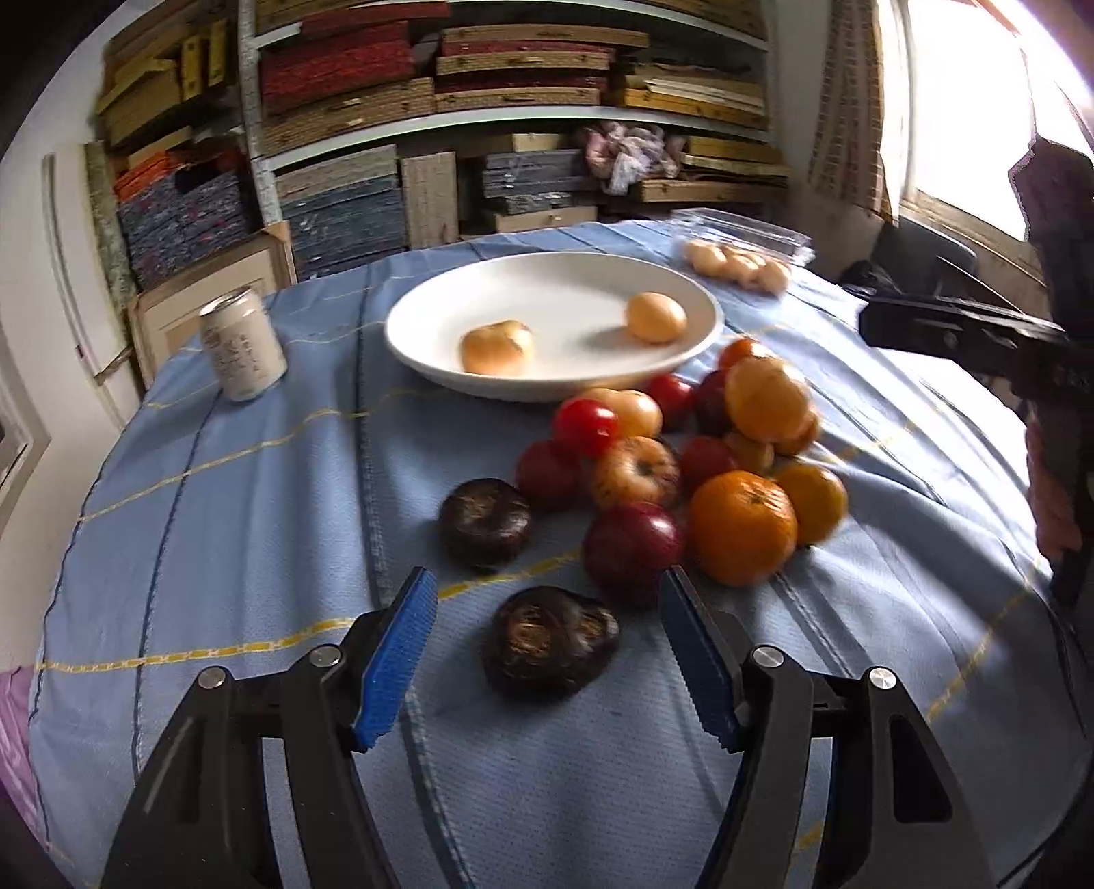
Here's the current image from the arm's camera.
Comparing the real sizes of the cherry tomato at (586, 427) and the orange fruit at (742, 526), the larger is the orange fruit.
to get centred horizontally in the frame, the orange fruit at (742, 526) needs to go left.
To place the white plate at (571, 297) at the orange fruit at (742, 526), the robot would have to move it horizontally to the right in the image.
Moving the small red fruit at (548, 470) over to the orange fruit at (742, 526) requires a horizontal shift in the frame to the right.
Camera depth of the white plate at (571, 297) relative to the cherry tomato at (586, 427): farther.
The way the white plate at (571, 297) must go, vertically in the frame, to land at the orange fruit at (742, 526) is down.
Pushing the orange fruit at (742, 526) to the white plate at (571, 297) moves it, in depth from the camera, farther
